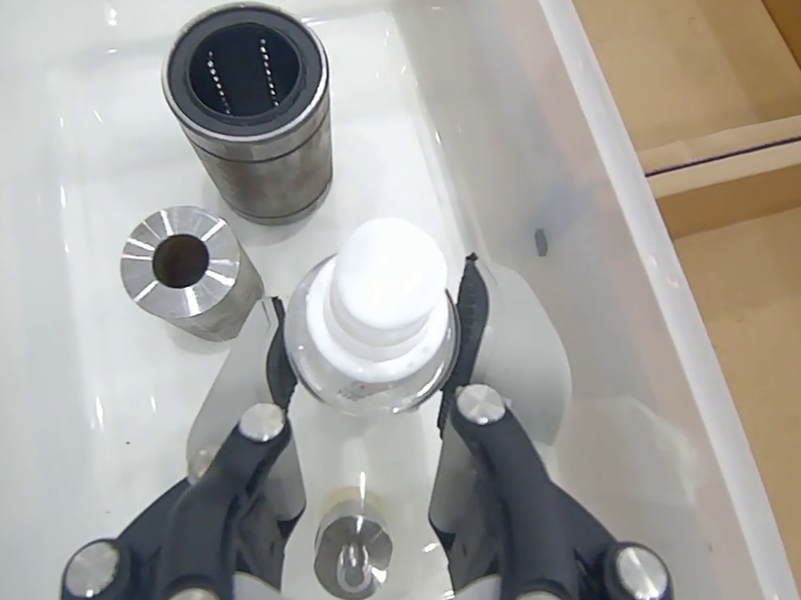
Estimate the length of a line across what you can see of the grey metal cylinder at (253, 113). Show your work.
True span ≈ 4.5 cm
Edges: (177, 117), (328, 110)
Span in pixels = √((328 - 177)² + (117 - 110)²) = 151 px
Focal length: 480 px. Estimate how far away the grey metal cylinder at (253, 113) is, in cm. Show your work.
Depth = focal length × true span / span in pixels = 480 × 4.5 / 151 = 14.3 cm
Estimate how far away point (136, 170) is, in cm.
20.5
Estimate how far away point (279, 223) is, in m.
0.202
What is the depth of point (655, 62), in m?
0.240
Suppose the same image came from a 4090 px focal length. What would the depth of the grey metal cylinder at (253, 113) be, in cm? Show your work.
Depth = focal length × true span / span in pixels = 4090 × 4.5 / 151 = 121.9 cm
